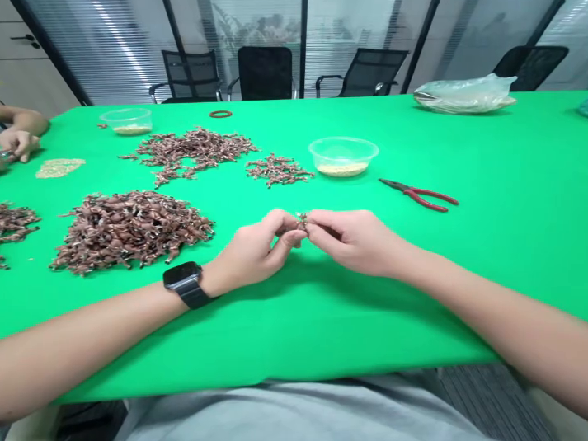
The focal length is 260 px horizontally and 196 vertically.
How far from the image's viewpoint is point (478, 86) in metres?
0.865

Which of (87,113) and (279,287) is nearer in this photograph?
(279,287)

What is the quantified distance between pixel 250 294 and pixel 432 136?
32.08 inches

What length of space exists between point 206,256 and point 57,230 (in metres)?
0.264

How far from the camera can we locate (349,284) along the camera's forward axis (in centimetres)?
32.3

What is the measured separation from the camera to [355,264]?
0.263 m

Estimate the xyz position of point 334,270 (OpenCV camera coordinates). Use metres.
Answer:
(0.051, 0.085, 0.337)

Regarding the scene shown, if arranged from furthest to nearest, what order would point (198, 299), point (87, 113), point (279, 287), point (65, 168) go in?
1. point (87, 113)
2. point (65, 168)
3. point (279, 287)
4. point (198, 299)

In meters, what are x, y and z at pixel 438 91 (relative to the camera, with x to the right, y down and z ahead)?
(0.494, -0.589, 0.882)

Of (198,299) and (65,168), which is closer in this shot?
(198,299)

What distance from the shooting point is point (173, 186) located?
0.508 metres

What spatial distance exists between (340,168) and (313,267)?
297 millimetres

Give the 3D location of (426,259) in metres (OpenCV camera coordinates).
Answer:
(0.131, 0.051, 0.265)

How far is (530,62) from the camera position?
1.384m

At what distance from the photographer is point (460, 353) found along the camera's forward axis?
11.14 inches

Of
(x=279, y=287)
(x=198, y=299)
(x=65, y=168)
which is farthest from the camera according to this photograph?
(x=65, y=168)

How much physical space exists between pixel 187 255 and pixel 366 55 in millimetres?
2452

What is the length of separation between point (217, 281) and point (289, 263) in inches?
3.94

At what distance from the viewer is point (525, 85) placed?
59.12 inches

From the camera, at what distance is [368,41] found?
13.368 feet

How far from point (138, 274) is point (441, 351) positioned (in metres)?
0.376

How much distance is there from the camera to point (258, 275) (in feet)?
0.944
